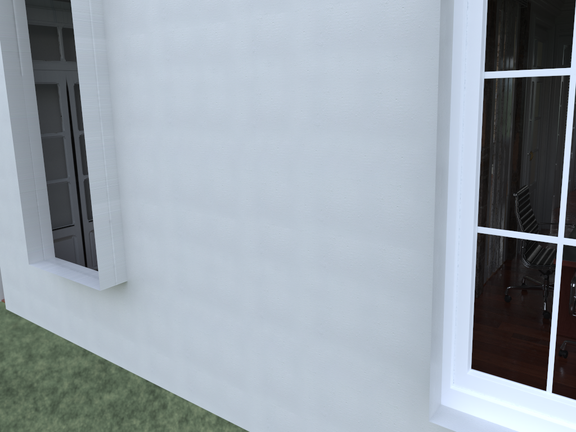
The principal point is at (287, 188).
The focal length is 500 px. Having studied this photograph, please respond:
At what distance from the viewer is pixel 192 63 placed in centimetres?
268

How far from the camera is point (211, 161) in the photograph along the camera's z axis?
2.72m

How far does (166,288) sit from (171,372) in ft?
1.92

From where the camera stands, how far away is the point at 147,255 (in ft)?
10.6

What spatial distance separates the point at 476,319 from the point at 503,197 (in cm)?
159

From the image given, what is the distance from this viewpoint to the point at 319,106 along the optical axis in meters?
2.24

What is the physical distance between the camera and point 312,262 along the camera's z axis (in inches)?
95.0

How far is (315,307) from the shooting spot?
8.04 ft

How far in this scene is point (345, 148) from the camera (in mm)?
2197

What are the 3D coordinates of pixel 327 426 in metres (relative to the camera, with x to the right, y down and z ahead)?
(0.20, 1.21, 2.53)

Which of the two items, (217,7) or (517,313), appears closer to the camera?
(217,7)

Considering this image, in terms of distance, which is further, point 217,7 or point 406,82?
point 217,7

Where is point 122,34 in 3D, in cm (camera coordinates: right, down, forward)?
(-100, -93, 300)

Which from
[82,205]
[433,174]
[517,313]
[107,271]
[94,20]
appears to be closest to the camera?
[433,174]

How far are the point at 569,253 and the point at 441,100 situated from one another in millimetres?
2508

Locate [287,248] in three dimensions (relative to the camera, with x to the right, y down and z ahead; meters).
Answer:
(0.00, 0.30, 2.50)

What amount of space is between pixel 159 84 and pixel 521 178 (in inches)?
174

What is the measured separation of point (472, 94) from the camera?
5.64 feet

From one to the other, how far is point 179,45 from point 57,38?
280 centimetres

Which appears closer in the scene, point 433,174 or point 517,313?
point 433,174

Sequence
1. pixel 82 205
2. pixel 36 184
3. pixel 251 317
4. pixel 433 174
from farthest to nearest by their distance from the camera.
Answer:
pixel 82 205 → pixel 36 184 → pixel 251 317 → pixel 433 174

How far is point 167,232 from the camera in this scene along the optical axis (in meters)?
3.05

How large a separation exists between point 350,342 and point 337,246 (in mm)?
469
